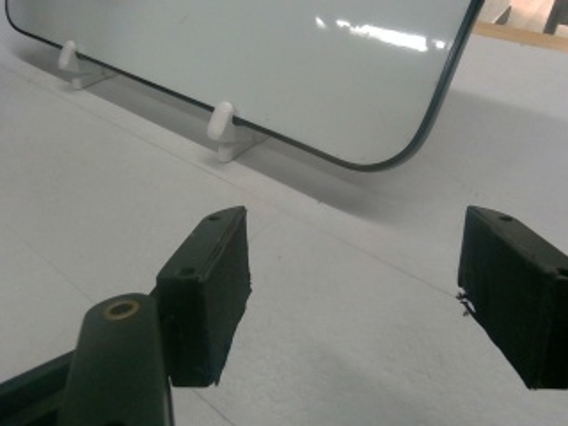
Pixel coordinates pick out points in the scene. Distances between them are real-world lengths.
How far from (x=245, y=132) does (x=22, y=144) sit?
15.6 cm

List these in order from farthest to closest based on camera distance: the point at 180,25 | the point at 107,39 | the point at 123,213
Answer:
the point at 107,39 → the point at 180,25 → the point at 123,213

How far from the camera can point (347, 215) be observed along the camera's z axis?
0.205m

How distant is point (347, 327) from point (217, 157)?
0.141 meters

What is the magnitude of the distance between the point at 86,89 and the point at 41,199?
5.20 inches

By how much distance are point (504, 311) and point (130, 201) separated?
202 millimetres

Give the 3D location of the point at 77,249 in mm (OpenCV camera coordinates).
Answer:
(-103, 18, 204)

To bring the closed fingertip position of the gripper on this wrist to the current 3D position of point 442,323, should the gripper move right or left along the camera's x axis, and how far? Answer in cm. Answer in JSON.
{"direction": "right", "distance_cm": 4.7}

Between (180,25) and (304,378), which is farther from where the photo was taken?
(180,25)

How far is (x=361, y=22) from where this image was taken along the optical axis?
188 millimetres

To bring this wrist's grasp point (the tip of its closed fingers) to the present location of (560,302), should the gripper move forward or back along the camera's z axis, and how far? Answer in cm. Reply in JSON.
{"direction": "back", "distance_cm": 4.8}

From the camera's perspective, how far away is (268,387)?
146 mm

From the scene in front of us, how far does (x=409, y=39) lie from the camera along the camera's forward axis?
17.5 cm

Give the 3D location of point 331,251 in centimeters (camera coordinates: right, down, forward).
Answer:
(2.4, 1.9, 18.9)

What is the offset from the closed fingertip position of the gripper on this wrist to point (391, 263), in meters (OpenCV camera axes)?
(0.032, 0.018, 0.070)

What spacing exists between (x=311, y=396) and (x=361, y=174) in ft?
0.425

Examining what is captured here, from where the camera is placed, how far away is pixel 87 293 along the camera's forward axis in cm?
18.4

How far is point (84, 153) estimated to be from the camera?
26.2 centimetres

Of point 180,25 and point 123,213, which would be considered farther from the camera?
point 180,25

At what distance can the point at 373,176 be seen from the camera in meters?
0.225

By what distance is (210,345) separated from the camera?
72 mm

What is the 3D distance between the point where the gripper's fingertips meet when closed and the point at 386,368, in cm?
6.7

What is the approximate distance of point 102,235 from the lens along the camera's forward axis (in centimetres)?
21.0

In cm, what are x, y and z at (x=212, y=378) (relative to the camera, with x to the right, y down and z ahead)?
(-1.3, 3.1, 7.4)

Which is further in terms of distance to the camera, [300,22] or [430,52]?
[300,22]

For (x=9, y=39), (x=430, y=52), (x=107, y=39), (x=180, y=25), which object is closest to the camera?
(x=430, y=52)

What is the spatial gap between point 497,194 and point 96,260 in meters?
0.215
